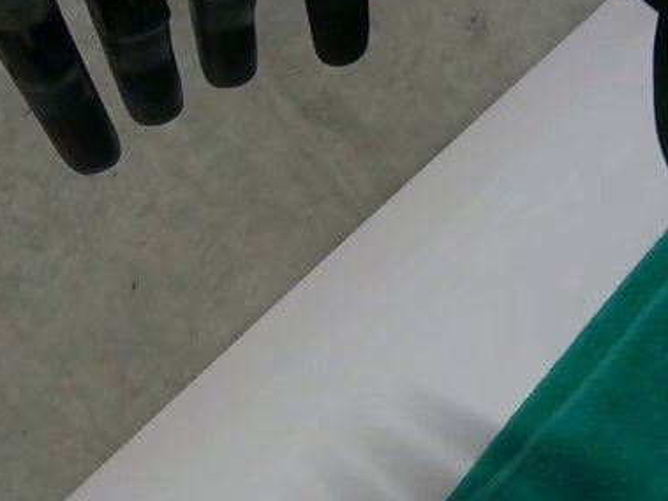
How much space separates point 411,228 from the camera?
0.565m

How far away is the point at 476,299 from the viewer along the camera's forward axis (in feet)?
1.260

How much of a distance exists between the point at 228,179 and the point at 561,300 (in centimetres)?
39.0

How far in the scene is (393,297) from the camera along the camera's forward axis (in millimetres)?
467

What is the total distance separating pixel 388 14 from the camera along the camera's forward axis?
68.7cm

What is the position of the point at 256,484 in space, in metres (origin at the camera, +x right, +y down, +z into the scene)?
(-0.043, 0.130, 0.376)

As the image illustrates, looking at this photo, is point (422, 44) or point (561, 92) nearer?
point (561, 92)

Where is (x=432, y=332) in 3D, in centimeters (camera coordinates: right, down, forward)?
(5.6, 4.6, 38.6)

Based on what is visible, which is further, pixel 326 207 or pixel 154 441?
pixel 326 207

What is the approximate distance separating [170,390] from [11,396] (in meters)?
0.133

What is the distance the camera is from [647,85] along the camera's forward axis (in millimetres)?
473

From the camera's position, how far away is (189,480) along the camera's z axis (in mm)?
443

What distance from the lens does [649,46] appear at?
0.536 metres

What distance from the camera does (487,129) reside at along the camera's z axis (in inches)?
26.01

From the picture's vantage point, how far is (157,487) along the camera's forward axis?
0.474m

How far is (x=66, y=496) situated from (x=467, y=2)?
608 mm

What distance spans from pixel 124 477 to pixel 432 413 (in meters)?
0.327

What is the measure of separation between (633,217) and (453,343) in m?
0.110

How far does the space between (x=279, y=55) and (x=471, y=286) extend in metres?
0.346

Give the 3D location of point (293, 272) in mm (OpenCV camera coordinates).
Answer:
(-38, 22, 668)
